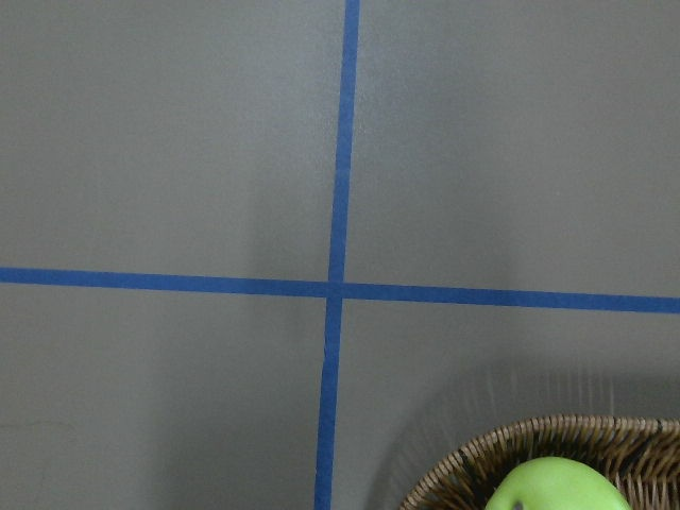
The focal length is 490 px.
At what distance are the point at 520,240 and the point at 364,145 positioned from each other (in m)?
0.12

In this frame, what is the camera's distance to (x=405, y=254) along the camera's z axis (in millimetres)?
314

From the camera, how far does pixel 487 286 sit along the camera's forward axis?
1.015 feet

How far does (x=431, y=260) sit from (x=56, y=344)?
24.3 centimetres

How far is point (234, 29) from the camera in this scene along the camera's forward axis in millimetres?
345

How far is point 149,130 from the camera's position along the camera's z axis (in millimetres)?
333

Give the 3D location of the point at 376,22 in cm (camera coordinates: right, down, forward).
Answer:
(2.5, -16.2, 34.3)

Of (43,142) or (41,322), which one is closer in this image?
(41,322)

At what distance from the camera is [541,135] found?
0.33 metres

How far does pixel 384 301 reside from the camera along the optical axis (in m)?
0.31

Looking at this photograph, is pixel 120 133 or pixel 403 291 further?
pixel 120 133

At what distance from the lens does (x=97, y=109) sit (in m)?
0.34

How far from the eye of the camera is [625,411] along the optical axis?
0.29 meters

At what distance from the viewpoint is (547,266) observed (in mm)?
310

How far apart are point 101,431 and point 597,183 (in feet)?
1.15

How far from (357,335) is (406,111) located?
0.502ft

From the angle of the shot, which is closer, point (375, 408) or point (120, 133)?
point (375, 408)

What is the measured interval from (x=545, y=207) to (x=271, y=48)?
215 mm

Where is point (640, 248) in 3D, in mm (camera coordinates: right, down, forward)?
(191, -3, 311)

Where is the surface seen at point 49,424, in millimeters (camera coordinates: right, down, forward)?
(-179, 105, 300)

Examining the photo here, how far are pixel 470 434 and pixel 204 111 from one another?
27.0 centimetres
